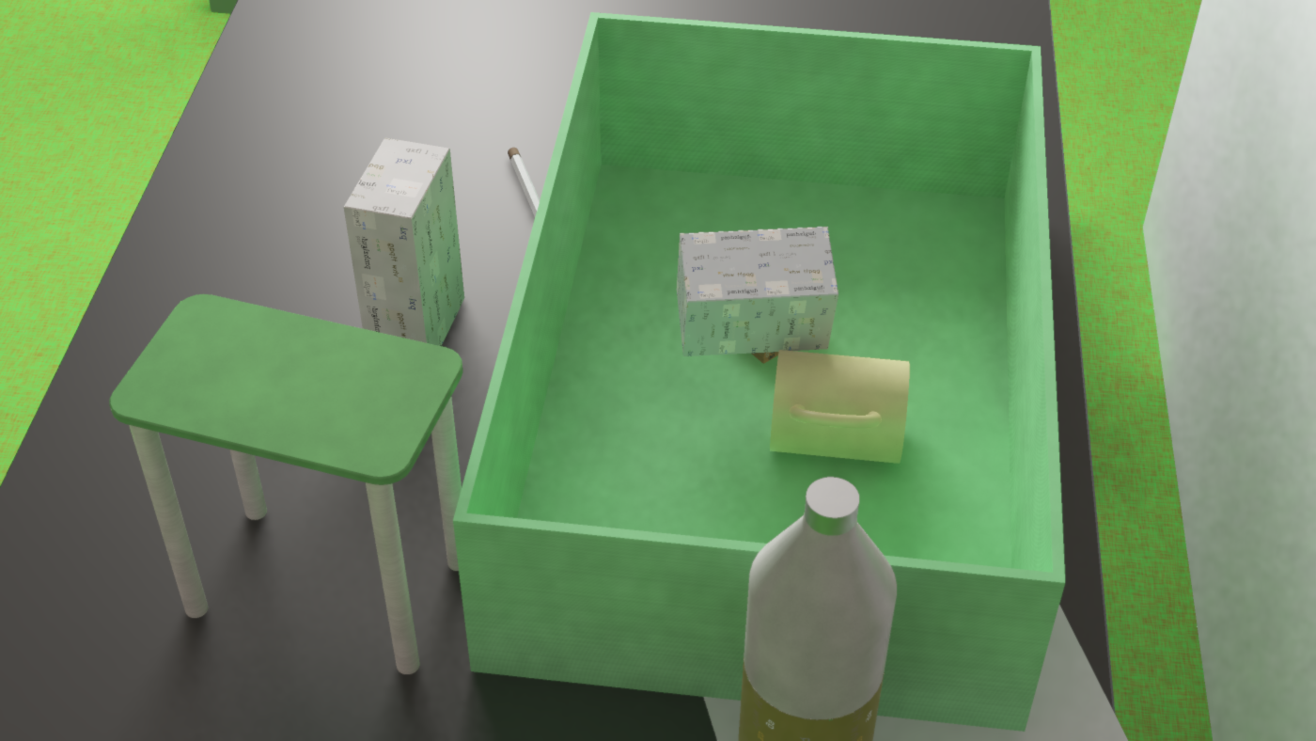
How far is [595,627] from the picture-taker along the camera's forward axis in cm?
123.1

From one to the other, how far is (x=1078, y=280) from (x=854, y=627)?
206.0 centimetres

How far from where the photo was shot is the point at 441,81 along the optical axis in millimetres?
1800

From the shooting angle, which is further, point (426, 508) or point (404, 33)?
point (404, 33)

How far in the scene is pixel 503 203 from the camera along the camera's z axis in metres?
1.663

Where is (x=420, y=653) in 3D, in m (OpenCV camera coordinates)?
(-0.175, 0.208, 1.299)

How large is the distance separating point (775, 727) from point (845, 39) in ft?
2.306

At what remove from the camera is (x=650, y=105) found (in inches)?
64.70

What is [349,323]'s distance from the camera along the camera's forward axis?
1546mm

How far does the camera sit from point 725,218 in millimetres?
1644

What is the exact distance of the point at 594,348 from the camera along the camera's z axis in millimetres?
1521

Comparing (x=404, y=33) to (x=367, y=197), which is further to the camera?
(x=404, y=33)

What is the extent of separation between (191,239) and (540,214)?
0.411 m

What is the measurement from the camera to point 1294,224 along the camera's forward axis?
214.0 cm

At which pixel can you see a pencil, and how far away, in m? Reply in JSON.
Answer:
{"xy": [524, 179], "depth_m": 1.673}

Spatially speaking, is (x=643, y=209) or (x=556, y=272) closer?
(x=556, y=272)

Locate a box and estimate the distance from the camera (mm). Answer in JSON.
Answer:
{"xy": [756, 291], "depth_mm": 1365}

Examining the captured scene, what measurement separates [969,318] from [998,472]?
0.181 meters

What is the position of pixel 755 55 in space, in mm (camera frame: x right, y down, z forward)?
(88, -284, 1589)
